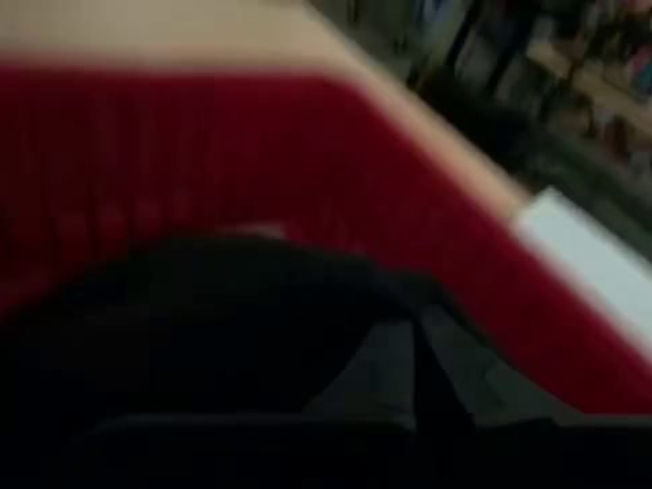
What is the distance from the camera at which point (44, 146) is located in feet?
1.19

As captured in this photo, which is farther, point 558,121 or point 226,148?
point 558,121

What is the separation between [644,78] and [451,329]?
10.052ft

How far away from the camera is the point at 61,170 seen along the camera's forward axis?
0.38 meters

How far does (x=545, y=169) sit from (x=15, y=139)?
2.69m

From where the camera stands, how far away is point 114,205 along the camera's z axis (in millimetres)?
433

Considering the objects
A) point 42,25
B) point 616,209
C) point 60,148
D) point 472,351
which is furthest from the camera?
point 616,209

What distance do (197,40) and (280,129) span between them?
59.5 cm

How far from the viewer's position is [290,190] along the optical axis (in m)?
0.57

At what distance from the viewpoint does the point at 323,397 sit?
0.06 metres

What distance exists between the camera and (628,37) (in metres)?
2.26

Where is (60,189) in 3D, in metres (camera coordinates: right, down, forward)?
(-0.224, -0.047, 0.394)

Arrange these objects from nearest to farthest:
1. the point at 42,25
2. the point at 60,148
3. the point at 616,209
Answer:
the point at 60,148, the point at 42,25, the point at 616,209

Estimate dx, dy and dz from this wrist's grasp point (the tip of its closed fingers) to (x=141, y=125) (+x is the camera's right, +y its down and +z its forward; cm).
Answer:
(-18.2, -12.4, 29.7)

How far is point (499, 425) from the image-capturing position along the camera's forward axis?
2.02 inches

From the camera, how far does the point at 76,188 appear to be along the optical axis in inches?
15.78

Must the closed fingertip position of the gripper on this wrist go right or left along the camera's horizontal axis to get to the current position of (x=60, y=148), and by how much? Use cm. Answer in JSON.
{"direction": "left", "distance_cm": 23.3}

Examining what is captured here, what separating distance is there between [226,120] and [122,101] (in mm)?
99

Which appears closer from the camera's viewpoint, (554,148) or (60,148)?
(60,148)

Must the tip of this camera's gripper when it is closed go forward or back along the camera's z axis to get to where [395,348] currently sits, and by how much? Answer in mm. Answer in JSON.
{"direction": "back", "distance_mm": 29}

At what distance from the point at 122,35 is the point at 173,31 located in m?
0.11

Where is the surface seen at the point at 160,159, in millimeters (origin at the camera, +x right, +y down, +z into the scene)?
(-156, -81, 436)

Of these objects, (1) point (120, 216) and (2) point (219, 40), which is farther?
(2) point (219, 40)

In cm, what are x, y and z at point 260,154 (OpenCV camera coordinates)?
(-7.3, -10.1, 50.4)

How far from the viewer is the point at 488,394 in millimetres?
61

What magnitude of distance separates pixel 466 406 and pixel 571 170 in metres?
2.85

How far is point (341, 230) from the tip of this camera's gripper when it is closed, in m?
0.45
